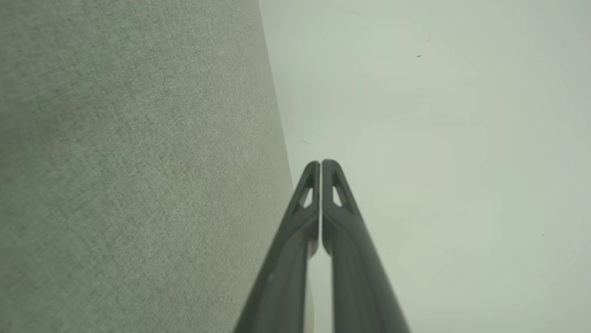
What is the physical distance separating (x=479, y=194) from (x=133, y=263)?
1.978ft

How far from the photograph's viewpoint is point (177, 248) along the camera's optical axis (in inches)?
7.79

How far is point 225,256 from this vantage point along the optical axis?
256 millimetres

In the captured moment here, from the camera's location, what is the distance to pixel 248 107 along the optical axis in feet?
1.062

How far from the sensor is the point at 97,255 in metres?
0.145

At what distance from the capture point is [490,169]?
524 mm

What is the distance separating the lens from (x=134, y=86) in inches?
6.54

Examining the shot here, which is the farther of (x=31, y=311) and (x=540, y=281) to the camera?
(x=540, y=281)

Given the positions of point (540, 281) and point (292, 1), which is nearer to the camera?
point (292, 1)

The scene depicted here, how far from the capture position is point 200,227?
0.221 m

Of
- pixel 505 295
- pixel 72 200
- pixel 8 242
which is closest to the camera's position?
pixel 8 242

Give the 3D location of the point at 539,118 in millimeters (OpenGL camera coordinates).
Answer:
(427, 84, -462)

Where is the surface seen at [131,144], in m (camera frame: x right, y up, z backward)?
(-0.089, 0.012, -0.163)

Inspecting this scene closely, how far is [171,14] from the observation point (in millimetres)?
196

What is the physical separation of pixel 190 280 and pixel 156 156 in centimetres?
9.3

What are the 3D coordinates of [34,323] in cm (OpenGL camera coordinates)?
(-10.6, -6.4, -12.0)

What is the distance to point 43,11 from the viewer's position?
121mm

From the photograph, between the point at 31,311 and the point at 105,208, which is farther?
the point at 105,208

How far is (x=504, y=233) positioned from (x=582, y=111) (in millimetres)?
276

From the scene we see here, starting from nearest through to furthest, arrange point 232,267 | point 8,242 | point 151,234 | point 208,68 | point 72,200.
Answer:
point 8,242, point 72,200, point 151,234, point 208,68, point 232,267

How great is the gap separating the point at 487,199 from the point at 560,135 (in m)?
0.172

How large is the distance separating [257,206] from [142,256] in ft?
0.545
